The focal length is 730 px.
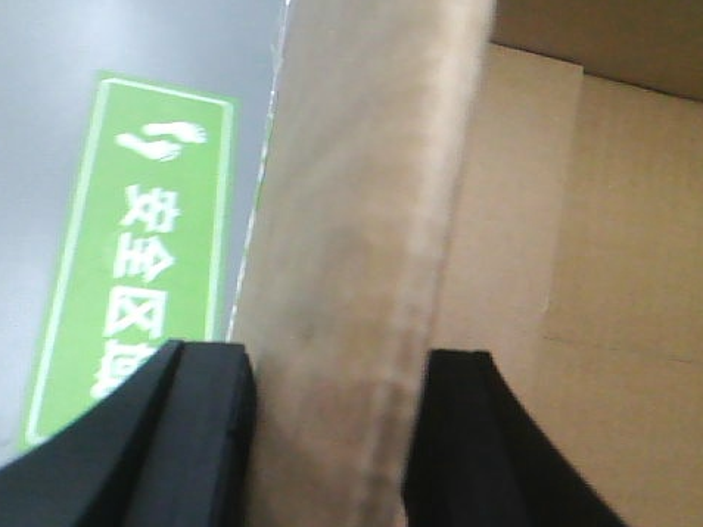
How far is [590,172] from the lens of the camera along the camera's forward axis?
360mm

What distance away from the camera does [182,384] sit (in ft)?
0.326

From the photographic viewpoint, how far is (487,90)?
1.155 ft

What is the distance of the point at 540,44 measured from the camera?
0.342 metres

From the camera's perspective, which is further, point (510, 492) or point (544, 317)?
point (544, 317)

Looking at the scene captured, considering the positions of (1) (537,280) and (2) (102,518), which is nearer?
(2) (102,518)

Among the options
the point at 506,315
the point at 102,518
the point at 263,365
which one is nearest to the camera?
the point at 102,518

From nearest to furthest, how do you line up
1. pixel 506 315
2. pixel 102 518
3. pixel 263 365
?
1. pixel 102 518
2. pixel 263 365
3. pixel 506 315

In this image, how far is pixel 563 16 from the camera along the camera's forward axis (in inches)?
12.68

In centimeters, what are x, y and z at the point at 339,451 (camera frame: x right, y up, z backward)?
(-0.1, -2.0, -7.7)

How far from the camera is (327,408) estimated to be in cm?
8.1

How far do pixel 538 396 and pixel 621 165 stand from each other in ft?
0.393

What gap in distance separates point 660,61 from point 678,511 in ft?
0.685

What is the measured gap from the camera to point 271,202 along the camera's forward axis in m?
0.154

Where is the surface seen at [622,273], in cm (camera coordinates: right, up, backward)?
(12.9, -0.4, -35.6)

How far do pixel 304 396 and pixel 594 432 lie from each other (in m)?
0.288

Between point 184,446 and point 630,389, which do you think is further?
point 630,389

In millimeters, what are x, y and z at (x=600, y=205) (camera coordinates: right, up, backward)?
(119, 28, -355)

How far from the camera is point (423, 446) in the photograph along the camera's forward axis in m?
0.092

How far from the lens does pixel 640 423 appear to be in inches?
13.83

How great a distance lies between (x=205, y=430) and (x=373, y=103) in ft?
0.149
